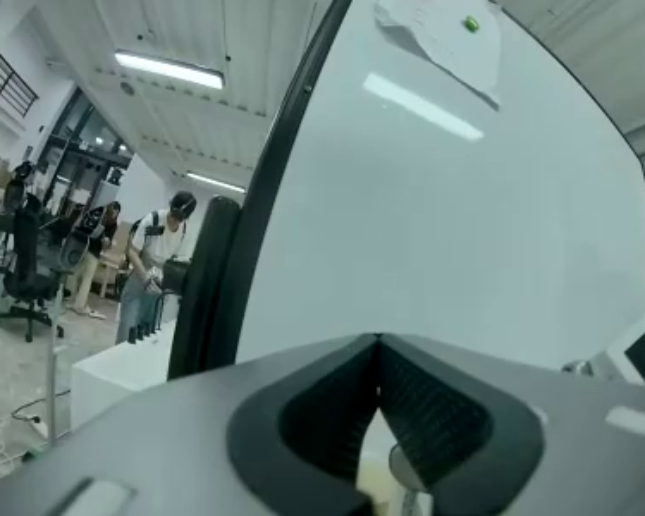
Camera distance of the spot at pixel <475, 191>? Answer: The camera is 8.7in from the spot at pixel <475, 191>.
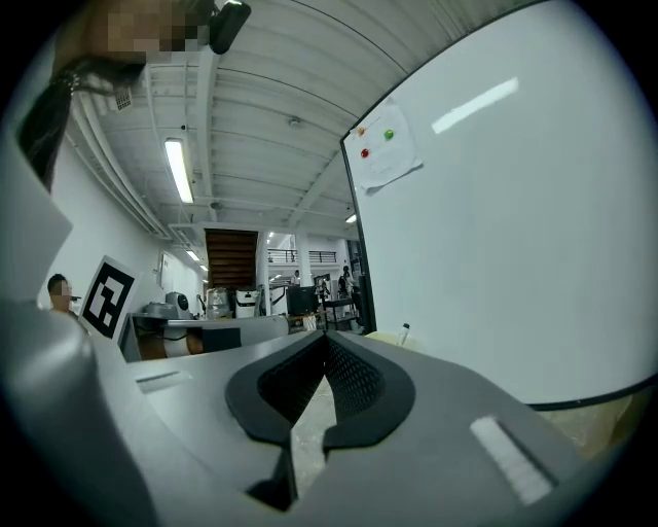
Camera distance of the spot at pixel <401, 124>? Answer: The camera is 12.2in from the spot at pixel <401, 124>.
